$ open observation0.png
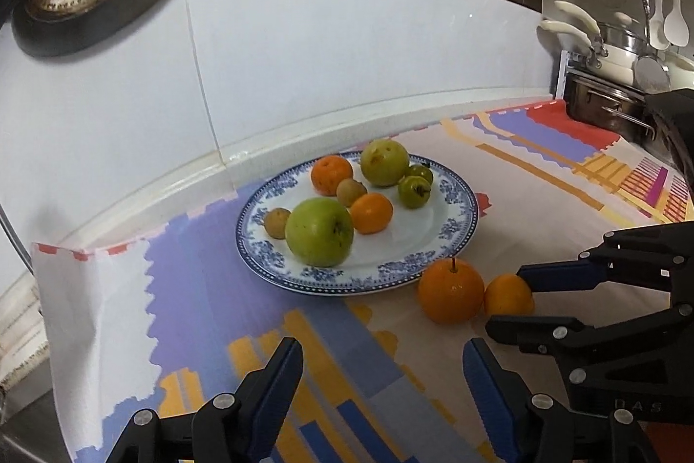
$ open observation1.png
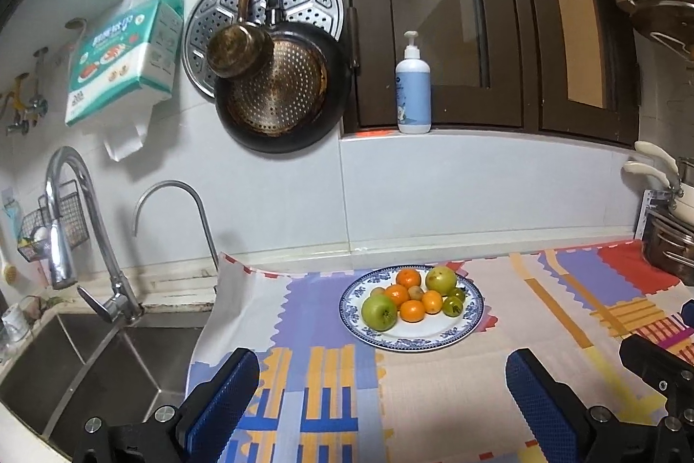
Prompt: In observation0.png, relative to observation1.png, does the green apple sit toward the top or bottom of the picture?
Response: top

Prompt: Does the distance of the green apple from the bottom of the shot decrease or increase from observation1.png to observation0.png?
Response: increase

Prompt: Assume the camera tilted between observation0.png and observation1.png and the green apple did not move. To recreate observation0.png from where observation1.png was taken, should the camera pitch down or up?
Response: down

